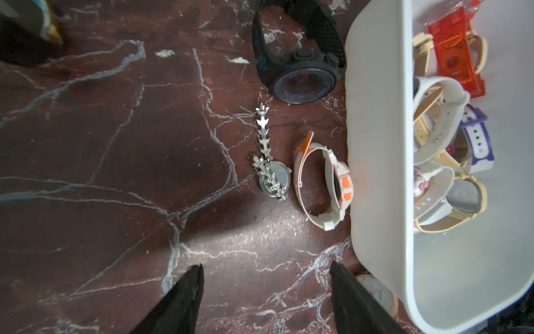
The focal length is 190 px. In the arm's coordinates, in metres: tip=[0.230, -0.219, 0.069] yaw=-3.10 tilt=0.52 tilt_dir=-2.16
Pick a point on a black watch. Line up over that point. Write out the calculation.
Black watch: at (301, 72)
Going straight down, the gripper lands at: (244, 230)
Error right in the image: about 0.028 m
Error up in the image: about 0.103 m
Image right, in the arm's axes = (cos(yaw), sin(yaw)) = (cos(-3.10), sin(-3.10)) = (-0.999, -0.042)
Image up, in the arm's axes = (-sin(yaw), cos(yaw)) = (0.042, -0.999)
Move = error right * image right + error up * image up = 0.028 * (-0.999, -0.042) + 0.103 * (0.042, -0.999) = (-0.024, -0.104) m
Goal = tip + move = (0.230, -0.219) + (-0.024, -0.104) = (0.206, -0.323) m
Distance to move = sqrt((-0.024)^2 + (-0.104)^2) = 0.107 m
Lined up before the move (within 0.02 m)? 0.107 >= 0.02, so no
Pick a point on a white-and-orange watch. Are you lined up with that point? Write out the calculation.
White-and-orange watch: at (342, 180)
Going straight down, the gripper lands at: (244, 230)
Error right in the image: about 0.065 m
Error up in the image: about 0.038 m
Image right, in the arm's axes = (cos(yaw), sin(yaw)) = (cos(-3.10), sin(-3.10)) = (-0.999, -0.042)
Image up, in the arm's axes = (-sin(yaw), cos(yaw)) = (0.042, -0.999)
Move = error right * image right + error up * image up = 0.065 * (-0.999, -0.042) + 0.038 * (0.042, -0.999) = (-0.063, -0.041) m
Goal = tip + move = (0.230, -0.219) + (-0.063, -0.041) = (0.167, -0.260) m
Distance to move = sqrt((-0.063)^2 + (-0.041)^2) = 0.075 m
Lined up (within 0.02 m)? 0.075 >= 0.02, so no
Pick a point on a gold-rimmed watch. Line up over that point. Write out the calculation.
Gold-rimmed watch: at (379, 292)
Going straight down, the gripper lands at: (244, 230)
Error right in the image: about 0.117 m
Error up in the image: about -0.059 m
Image right, in the arm's axes = (cos(yaw), sin(yaw)) = (cos(-3.10), sin(-3.10)) = (-0.999, -0.042)
Image up, in the arm's axes = (-sin(yaw), cos(yaw)) = (0.042, -0.999)
Move = error right * image right + error up * image up = 0.117 * (-0.999, -0.042) + (-0.059) * (0.042, -0.999) = (-0.119, 0.054) m
Goal = tip + move = (0.230, -0.219) + (-0.119, 0.054) = (0.111, -0.165) m
Distance to move = sqrt((-0.119)^2 + 0.054^2) = 0.131 m
Lined up before the move (within 0.02 m)? 0.131 >= 0.02, so no
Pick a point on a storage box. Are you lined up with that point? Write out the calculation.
Storage box: at (379, 144)
Going straight down, the gripper lands at: (244, 230)
Error right in the image: about 0.080 m
Error up in the image: about 0.062 m
Image right, in the arm's axes = (cos(yaw), sin(yaw)) = (cos(-3.10), sin(-3.10)) = (-0.999, -0.042)
Image up, in the arm's axes = (-sin(yaw), cos(yaw)) = (0.042, -0.999)
Move = error right * image right + error up * image up = 0.080 * (-0.999, -0.042) + 0.062 * (0.042, -0.999) = (-0.077, -0.065) m
Goal = tip + move = (0.230, -0.219) + (-0.077, -0.065) = (0.153, -0.284) m
Distance to move = sqrt((-0.077)^2 + (-0.065)^2) = 0.101 m
Lined up (within 0.02 m)? 0.101 >= 0.02, so no
